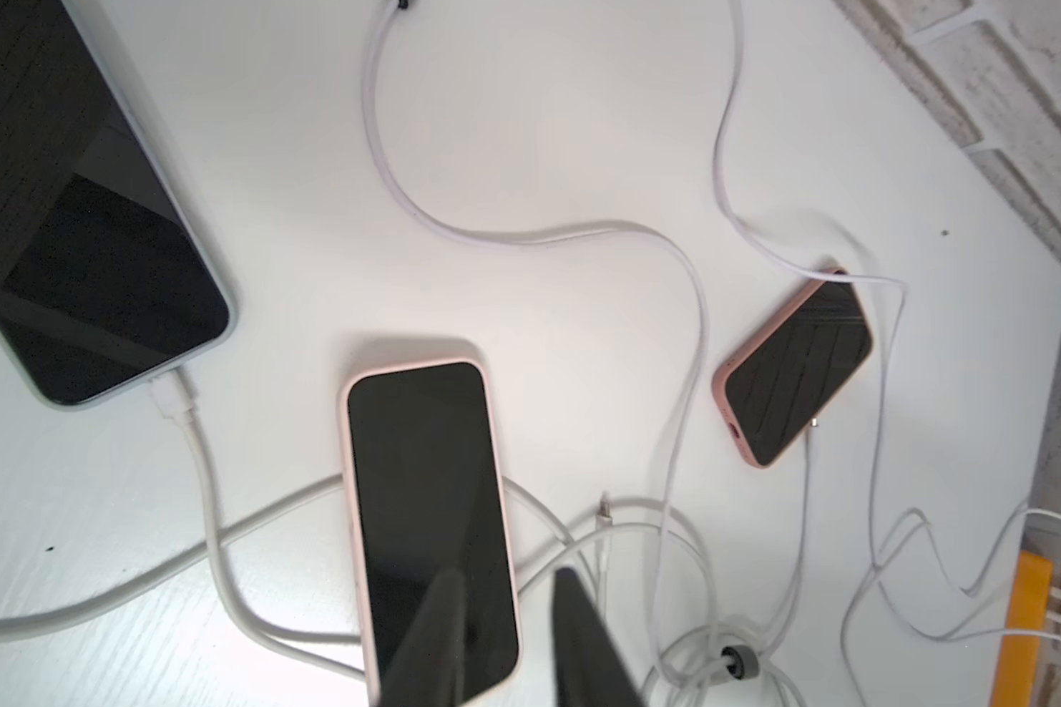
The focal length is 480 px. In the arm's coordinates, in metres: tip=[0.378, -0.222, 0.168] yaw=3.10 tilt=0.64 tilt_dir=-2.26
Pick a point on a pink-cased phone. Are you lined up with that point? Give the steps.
Pink-cased phone: pixel (416, 365)
Spot straight below the gripper: (514, 581)
Error right in the picture ≈ 0.013 m, after correcting for the viewing angle (in raw pixels, the point is left of the landing spot)
Error up in the picture ≈ 0.030 m
Picture right, in the arm's axes = (cos(yaw), sin(yaw)) = (cos(3.10), sin(3.10)) = (-0.999, 0.042)
Picture up, in the arm's axes = (-sin(yaw), cos(yaw)) = (-0.042, -0.999)
Move = error right × picture right + error up × picture up = 0.013 × (-0.999, 0.042) + 0.030 × (-0.042, -0.999) = (-0.014, -0.029) m
New position = tip + move = (0.378, -0.222) + (-0.014, -0.029) = (0.364, -0.251) m
Length of the move = √((-0.014)² + (-0.029)²) = 0.032 m
Lined up (within 0.02 m)? 0.032 ≥ 0.02, so no
